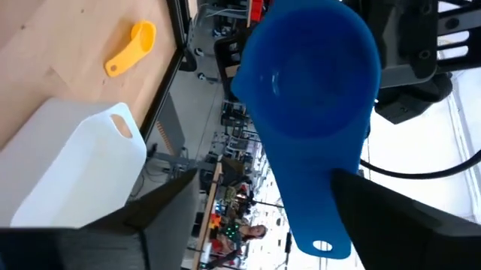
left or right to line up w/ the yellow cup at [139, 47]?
Left for the yellow cup at [139, 47].
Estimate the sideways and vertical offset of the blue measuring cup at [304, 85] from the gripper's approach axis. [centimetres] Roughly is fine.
Shift 2 centimetres to the right and 4 centimetres up.
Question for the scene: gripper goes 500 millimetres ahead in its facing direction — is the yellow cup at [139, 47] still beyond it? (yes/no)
No.
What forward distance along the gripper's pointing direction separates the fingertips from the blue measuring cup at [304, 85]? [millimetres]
16 millimetres forward.
